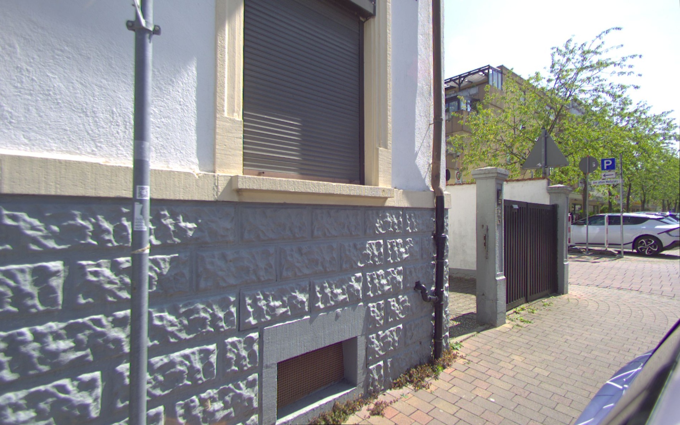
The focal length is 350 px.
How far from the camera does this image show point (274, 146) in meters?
2.35

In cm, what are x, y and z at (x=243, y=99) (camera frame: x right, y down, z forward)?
(-56, -64, 215)

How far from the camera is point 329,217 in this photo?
246 centimetres

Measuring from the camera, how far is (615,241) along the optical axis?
44.8 feet

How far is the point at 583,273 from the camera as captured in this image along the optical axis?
8.75 m

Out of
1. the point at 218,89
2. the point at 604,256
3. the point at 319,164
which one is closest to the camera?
the point at 218,89

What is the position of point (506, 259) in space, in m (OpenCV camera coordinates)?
(2.36, 0.67, 4.84)

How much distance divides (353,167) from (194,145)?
4.32 ft

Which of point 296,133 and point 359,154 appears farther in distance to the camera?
point 359,154

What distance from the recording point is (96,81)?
61.0 inches

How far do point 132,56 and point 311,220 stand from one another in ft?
4.31

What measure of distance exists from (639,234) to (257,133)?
16099 mm

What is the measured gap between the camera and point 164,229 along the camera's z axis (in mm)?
1727

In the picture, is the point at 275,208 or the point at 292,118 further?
the point at 292,118

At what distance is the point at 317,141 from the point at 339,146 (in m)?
0.21

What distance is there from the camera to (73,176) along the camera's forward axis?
1.50 metres

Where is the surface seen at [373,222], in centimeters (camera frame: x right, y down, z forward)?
(30, 11, 275)

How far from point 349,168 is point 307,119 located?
516 mm

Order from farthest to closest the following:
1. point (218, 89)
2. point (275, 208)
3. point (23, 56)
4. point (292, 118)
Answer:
point (292, 118)
point (275, 208)
point (218, 89)
point (23, 56)

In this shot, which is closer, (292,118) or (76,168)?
(76,168)

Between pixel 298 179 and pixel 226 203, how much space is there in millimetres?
596

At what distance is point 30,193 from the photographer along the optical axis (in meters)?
1.39

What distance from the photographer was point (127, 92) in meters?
1.47
